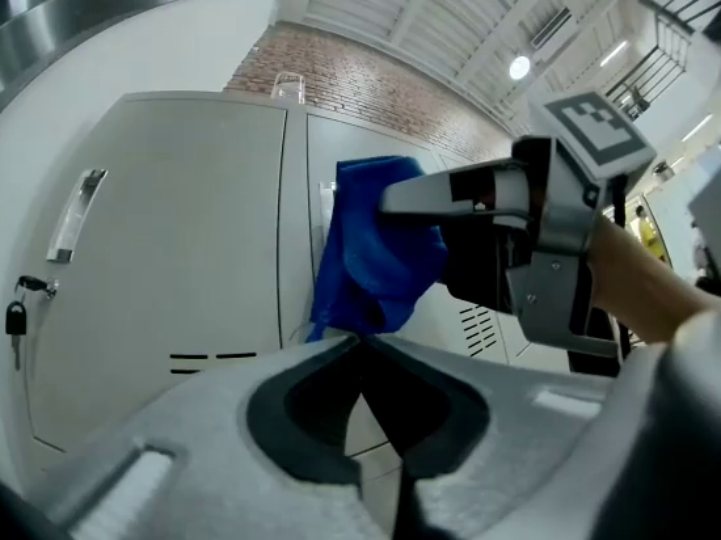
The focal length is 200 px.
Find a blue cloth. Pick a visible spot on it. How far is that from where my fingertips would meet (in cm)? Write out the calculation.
Where the fingertips would meet: at (376, 335), depth ≈ 11.0 cm
Blue cloth: at (380, 264), depth ≈ 14.2 cm
Forward = object depth - fingertip depth = 14.2 - 11.0 = 3.2 cm
Right of the fingertips ≈ 0.5 cm
Down from the fingertips ≈ -3.9 cm
Distance = √(forward² + right² + down²) = √(3.2² + 0.5² + (-3.9)²) = 5.1 cm
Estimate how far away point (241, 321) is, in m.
0.131
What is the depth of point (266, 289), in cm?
15.0
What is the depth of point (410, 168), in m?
0.162
